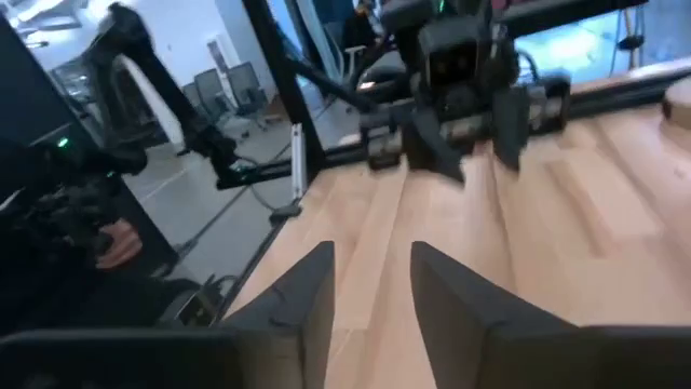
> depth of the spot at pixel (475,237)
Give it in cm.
It's about 40.6 centimetres away.
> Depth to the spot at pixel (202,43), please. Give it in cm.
Roughly 440.1 centimetres from the viewpoint.
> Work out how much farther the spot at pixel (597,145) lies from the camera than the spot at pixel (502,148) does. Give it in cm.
Around 21.7 centimetres, I think.
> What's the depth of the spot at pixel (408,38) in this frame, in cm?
Around 34.5 centimetres.
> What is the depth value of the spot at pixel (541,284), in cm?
The camera is 32.1 centimetres from the spot at pixel (541,284).
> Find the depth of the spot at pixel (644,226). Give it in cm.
The depth is 34.0 centimetres.
